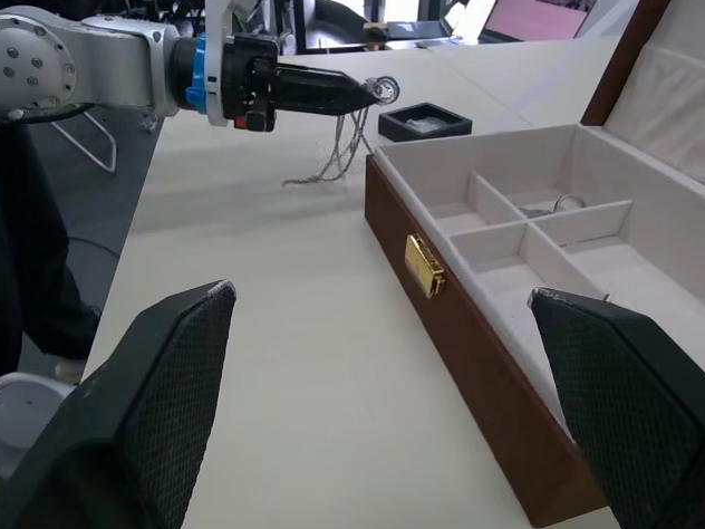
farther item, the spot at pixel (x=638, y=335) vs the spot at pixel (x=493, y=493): spot at pixel (x=493, y=493)
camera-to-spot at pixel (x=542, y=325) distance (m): 0.10
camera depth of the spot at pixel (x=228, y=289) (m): 0.09
